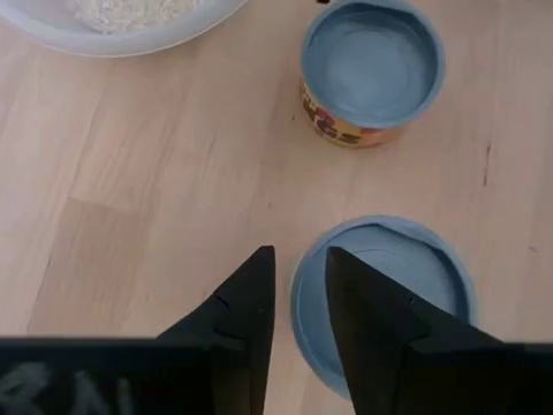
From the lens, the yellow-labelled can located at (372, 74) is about 0.176 m away.
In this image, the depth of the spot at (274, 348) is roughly 0.178 m.
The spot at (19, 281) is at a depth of 0.181 m.
